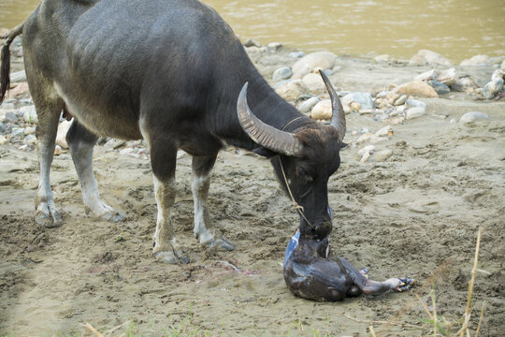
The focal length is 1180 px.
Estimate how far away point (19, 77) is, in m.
21.203
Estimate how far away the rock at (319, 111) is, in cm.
1625.0
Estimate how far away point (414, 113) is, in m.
16.500
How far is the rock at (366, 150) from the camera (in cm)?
1481.2
